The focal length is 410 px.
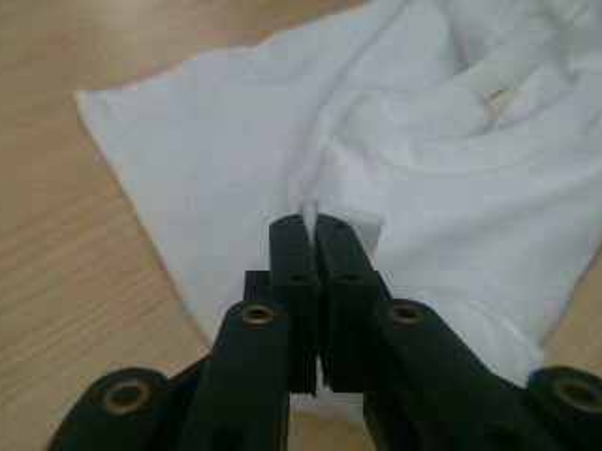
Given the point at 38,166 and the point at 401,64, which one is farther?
the point at 401,64

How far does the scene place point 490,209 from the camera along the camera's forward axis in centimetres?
20.0

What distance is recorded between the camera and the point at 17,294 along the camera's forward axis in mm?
167

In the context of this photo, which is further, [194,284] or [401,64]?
[401,64]

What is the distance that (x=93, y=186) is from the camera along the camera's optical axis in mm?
205

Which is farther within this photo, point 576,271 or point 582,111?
point 582,111

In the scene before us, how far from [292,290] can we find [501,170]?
17.1 cm

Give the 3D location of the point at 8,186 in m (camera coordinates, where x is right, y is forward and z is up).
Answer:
(-0.153, 0.200, 0.020)

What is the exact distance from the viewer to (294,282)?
0.080 m

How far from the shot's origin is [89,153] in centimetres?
21.8

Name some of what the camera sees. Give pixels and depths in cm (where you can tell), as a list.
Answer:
- white cloth [309, 207]
- shirt [431, 141]: 21.7 cm

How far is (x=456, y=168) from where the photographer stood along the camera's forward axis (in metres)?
0.210

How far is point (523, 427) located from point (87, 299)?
168 millimetres

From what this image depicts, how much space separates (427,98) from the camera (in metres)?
0.234

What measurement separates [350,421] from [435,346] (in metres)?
0.096

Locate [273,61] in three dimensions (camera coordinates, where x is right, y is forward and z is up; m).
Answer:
(-0.019, 0.278, 0.112)

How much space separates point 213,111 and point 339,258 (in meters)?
0.187

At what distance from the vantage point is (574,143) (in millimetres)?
225
